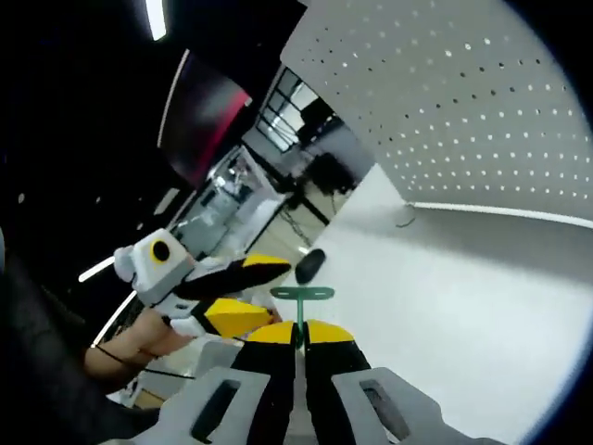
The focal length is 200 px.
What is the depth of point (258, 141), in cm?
527.9
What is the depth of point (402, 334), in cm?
20.6
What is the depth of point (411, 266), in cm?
26.8
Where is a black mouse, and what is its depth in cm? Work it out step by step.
Pixel: (308, 268)
Endpoints: (296, 279), (323, 252)
Size in the image = √((323 - 296)² + (279 - 252)²) = 38 px
Real size ≈ 9.1 cm
Depth = focal length · real size / size in the image = 200 · 9.1 / 38 = 47.9 cm
